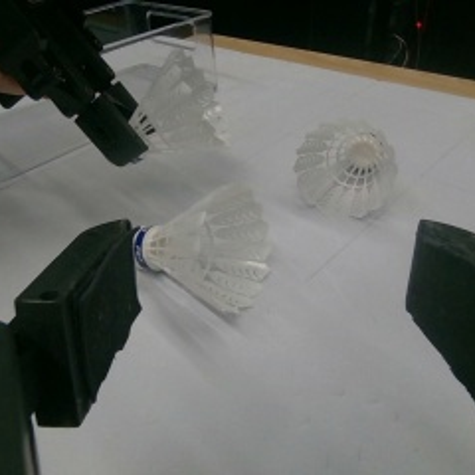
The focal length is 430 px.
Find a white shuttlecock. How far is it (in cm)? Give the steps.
Position in the image: (345, 165)
Endpoints: (297, 154), (393, 178)
Span in the image = √((393 - 297)² + (178 - 154)²) = 99 px
True span ≈ 6.1 cm
Distance from the camera = focal length × true span / span in the image = 430 × 6.1 / 99 = 26.5 cm
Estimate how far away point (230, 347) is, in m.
0.209
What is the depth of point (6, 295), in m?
0.248
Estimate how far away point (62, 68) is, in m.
0.229
